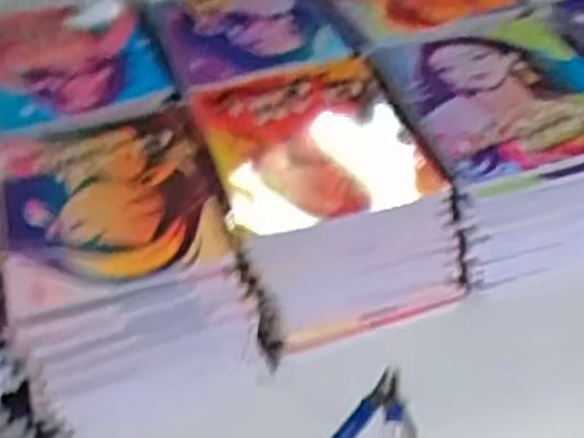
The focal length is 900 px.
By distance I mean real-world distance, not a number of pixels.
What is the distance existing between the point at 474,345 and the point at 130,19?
16.76 inches

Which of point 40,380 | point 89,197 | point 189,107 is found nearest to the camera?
point 40,380

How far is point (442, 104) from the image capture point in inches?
27.24

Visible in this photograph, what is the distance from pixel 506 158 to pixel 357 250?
4.90 inches

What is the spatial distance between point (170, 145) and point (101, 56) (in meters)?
0.16

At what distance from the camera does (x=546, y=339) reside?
0.66m

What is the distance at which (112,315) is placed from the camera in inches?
22.94

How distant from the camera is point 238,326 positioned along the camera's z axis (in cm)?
60.4

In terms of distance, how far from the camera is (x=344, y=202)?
2.025 feet

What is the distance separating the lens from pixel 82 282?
58.0 cm

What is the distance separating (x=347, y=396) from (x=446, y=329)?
0.313 ft

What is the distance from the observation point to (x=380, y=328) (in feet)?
2.21

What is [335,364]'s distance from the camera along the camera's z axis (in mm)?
649

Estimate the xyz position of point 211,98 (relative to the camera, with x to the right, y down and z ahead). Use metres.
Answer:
(-0.064, -0.096, 0.735)

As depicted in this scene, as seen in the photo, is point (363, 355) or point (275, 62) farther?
point (275, 62)

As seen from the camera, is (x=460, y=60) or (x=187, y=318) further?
(x=460, y=60)

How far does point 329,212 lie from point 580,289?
218 mm

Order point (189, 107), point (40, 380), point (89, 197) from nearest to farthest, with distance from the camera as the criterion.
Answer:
point (40, 380), point (89, 197), point (189, 107)

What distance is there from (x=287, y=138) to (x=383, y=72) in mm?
106

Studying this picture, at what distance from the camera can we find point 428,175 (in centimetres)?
65.9

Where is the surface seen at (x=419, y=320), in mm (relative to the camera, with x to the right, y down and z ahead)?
(98, 78, 677)

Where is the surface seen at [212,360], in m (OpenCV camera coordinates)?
(-0.055, 0.098, 0.615)

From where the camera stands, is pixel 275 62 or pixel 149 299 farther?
pixel 275 62
